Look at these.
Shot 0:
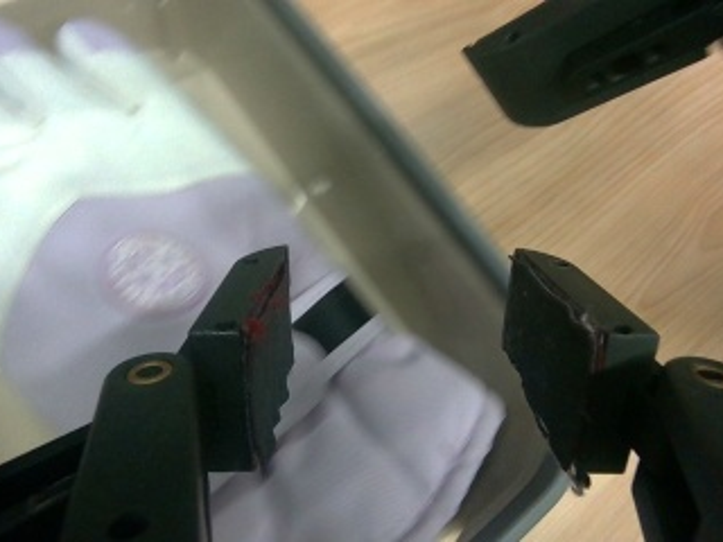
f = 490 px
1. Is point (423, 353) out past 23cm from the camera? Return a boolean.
False
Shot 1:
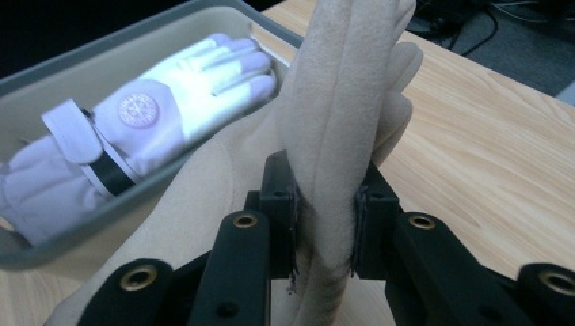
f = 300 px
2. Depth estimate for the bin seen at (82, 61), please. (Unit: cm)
28.1cm
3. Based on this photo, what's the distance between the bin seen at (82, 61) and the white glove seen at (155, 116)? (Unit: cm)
11.6cm
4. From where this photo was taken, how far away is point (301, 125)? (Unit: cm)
8.7cm
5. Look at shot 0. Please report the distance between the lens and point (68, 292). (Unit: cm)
13.5cm
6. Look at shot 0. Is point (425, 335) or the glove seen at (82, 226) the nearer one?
The glove seen at (82, 226)
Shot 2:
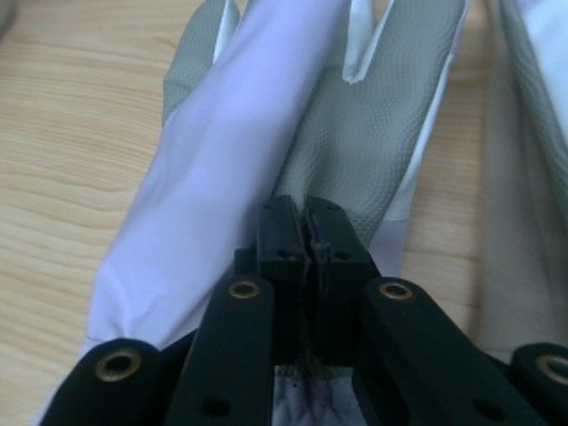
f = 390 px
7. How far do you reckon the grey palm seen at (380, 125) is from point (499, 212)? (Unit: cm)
5.8cm
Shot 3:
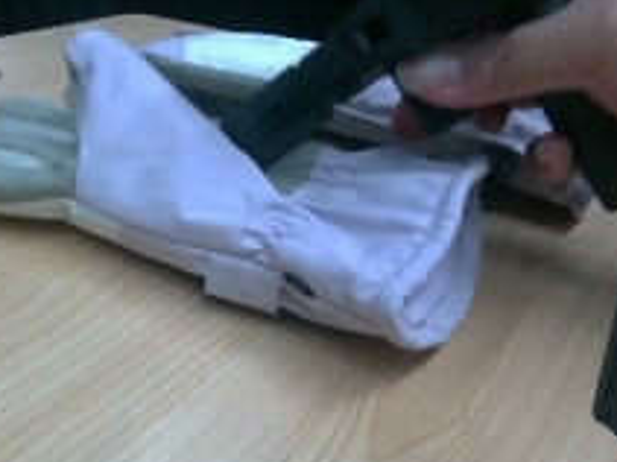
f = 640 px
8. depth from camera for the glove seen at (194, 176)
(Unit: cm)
22.3cm
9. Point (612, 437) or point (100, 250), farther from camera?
Point (100, 250)
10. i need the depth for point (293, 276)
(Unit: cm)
20.1cm
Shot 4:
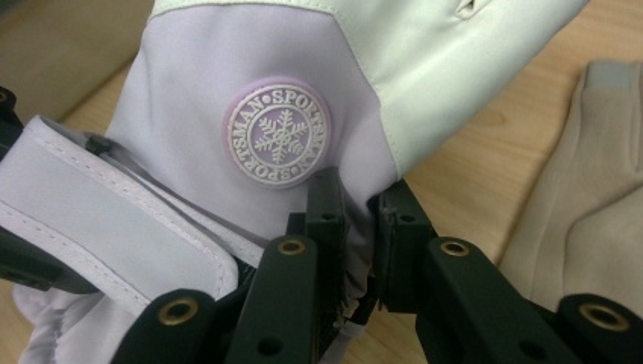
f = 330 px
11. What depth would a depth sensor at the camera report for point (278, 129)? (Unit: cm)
8.8cm
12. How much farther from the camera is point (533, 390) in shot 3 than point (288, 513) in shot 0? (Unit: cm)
6.5cm
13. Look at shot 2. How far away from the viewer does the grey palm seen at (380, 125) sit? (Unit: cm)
11.0cm
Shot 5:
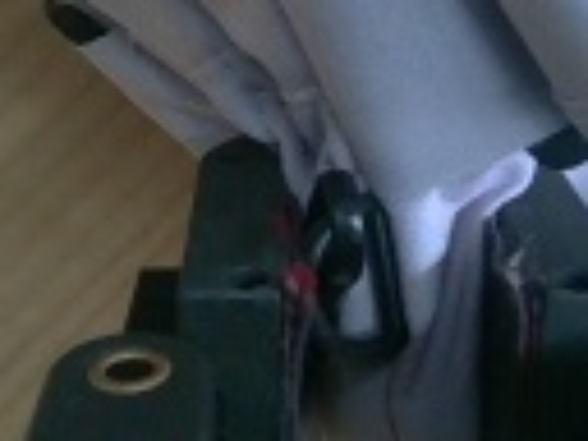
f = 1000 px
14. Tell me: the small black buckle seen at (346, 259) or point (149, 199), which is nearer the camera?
The small black buckle seen at (346, 259)
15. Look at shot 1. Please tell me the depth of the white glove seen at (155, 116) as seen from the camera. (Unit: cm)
23.9cm
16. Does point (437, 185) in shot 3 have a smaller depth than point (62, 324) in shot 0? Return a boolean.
False
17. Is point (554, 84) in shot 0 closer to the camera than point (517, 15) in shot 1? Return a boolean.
True
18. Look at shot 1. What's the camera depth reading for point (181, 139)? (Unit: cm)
23.1cm
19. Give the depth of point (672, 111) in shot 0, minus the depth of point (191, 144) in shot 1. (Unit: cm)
7.4cm
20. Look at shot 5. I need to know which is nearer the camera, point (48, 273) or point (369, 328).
Point (369, 328)
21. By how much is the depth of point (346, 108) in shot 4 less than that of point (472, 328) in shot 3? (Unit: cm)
13.5cm
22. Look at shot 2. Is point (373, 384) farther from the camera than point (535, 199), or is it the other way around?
Point (535, 199)
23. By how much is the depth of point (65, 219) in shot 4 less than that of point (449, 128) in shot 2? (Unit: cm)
6.7cm
